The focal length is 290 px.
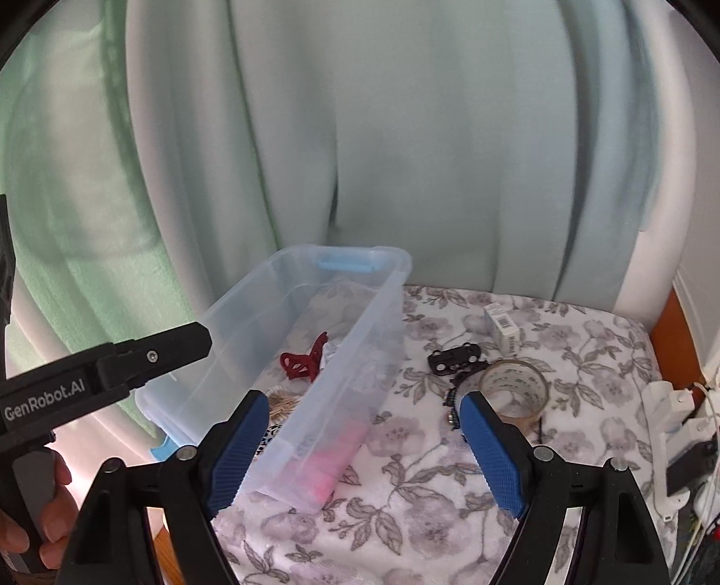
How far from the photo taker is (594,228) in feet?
0.996

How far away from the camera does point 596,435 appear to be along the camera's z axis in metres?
0.229

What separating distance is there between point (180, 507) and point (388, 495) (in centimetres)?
27.0

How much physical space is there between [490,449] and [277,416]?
30.6 centimetres

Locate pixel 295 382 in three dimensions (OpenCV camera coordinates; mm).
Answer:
(-98, 134, 416)

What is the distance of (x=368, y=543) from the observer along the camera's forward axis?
0.208m

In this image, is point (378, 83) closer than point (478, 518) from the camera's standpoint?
No

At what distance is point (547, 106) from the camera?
0.234m

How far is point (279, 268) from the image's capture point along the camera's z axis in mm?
410

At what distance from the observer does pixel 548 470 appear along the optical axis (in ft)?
0.189

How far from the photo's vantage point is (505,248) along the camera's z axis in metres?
0.392

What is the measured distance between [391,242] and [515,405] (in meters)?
0.316

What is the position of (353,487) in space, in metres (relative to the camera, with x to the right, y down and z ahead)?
(-0.008, 0.211, 0.267)

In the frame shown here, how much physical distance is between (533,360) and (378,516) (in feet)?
0.949

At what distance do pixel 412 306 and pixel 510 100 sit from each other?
0.368 metres

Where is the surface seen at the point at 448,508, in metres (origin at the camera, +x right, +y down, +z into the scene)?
(0.090, 0.215, 0.224)

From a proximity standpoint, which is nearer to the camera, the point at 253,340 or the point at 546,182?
the point at 546,182

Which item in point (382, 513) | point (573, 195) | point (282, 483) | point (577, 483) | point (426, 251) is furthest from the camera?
point (426, 251)

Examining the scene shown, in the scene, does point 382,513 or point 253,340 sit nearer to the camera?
point 382,513

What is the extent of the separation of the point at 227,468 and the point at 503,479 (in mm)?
83

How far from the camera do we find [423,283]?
524mm

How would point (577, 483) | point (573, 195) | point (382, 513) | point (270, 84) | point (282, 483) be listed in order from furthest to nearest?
1. point (270, 84)
2. point (573, 195)
3. point (382, 513)
4. point (282, 483)
5. point (577, 483)

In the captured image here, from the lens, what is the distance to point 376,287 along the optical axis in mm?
382
